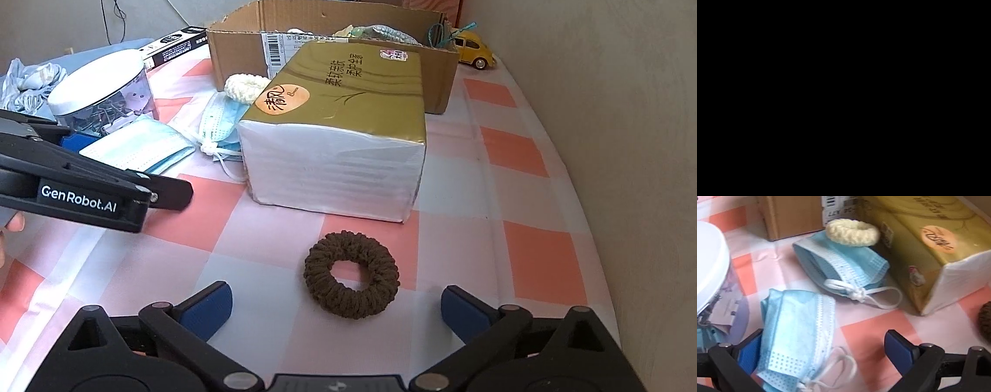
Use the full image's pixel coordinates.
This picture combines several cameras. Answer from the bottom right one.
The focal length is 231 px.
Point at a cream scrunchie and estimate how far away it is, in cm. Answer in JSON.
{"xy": [852, 232], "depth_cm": 18.3}
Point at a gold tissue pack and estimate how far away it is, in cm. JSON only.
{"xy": [929, 237], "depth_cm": 15.4}
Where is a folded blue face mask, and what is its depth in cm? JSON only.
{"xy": [796, 333], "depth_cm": 13.0}
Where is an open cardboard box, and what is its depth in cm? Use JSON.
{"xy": [799, 200], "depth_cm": 21.6}
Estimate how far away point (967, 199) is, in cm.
33.7
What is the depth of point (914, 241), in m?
0.16
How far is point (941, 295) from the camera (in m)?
0.16
